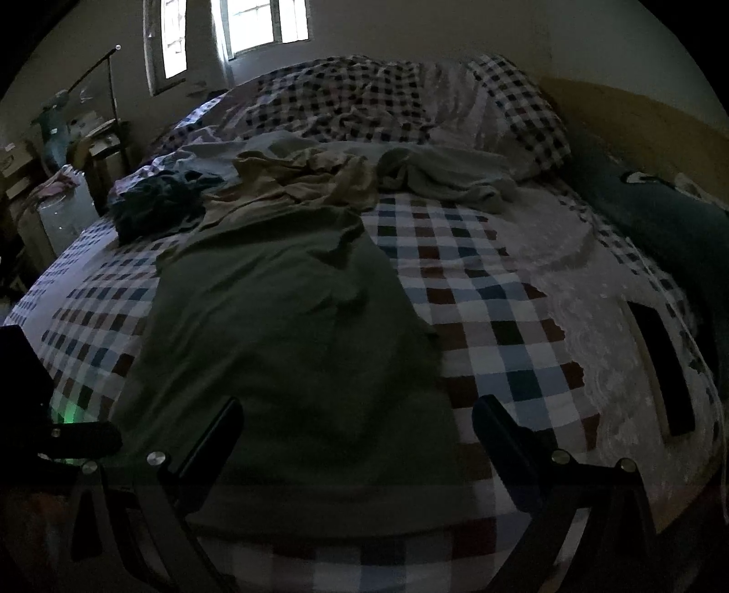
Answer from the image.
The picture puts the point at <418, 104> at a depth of 67.6 centimetres.
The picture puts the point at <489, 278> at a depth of 26.2 centimetres.
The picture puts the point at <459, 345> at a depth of 20.1 centimetres.
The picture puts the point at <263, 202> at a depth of 37.5 centimetres.
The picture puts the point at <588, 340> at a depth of 18.2 centimetres.
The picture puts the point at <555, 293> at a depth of 22.5 centimetres.
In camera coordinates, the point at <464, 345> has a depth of 20.0 centimetres.
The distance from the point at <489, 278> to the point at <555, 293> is 7.2 centimetres.
